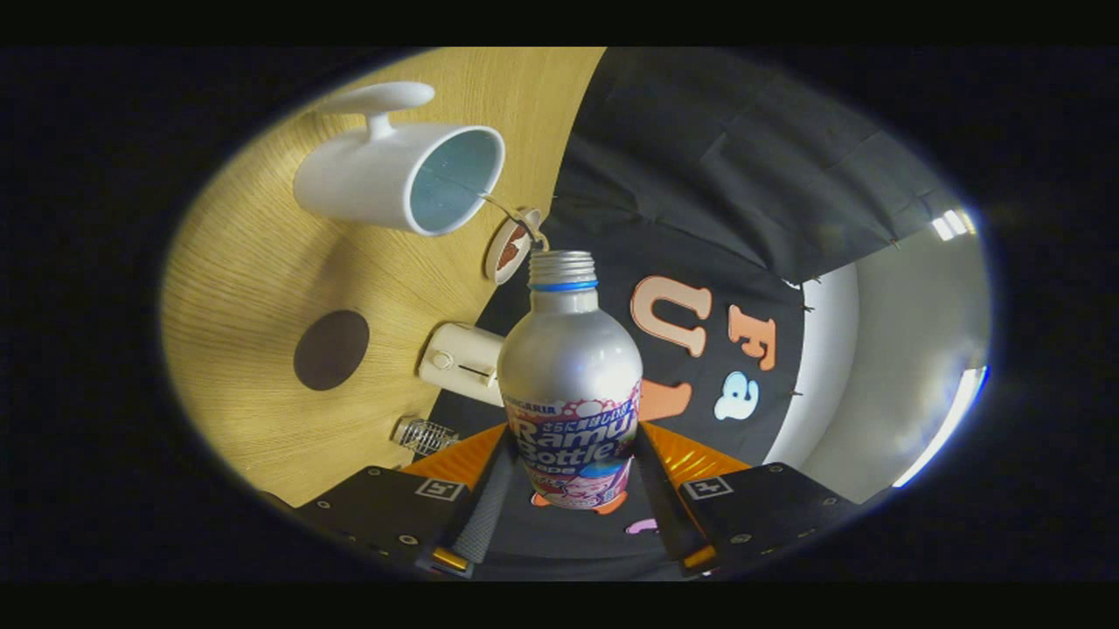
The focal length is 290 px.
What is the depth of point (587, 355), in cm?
10.3
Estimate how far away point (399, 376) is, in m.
0.379
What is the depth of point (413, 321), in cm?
35.3
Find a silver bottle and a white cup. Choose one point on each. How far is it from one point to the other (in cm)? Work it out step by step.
Silver bottle: pixel (569, 361), depth ≈ 10.2 cm
White cup: pixel (398, 177), depth ≈ 7.8 cm
Gap across the image ≈ 10.1 cm
Depth gap = 10.2 - 7.8 = 2.4 cm
Distance = sqrt(gap across the image^2 + depth gap^2) = sqrt(10.1^2 + 2.4^2) = 10.4 cm
